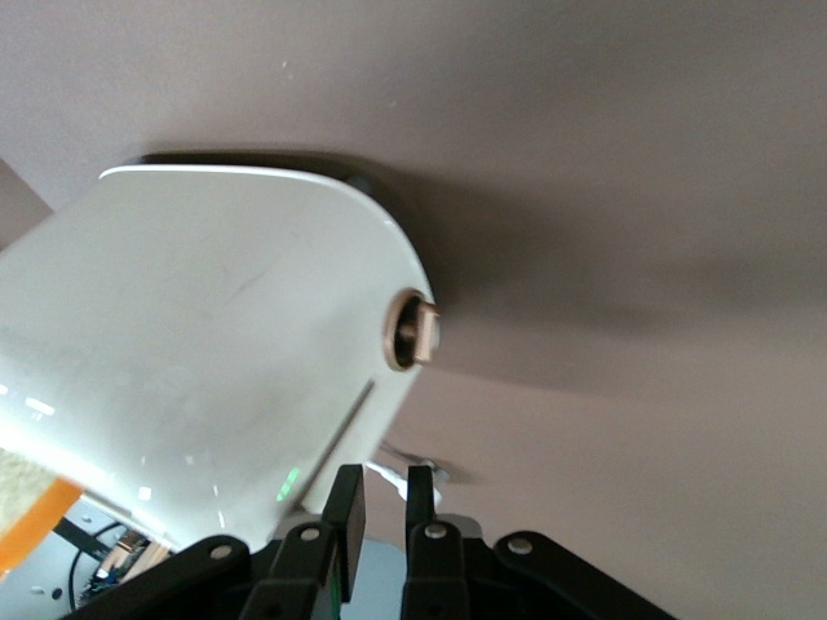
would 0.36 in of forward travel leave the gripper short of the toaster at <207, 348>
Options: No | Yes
Yes
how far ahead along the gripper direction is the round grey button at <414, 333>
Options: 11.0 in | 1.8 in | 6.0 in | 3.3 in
3.3 in
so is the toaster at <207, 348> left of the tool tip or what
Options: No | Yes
Yes
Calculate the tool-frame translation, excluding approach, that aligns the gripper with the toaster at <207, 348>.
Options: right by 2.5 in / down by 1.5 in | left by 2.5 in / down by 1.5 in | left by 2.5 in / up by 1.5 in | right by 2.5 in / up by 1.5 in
left by 2.5 in / up by 1.5 in
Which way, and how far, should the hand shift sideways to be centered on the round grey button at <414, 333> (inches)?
right by 0.3 in
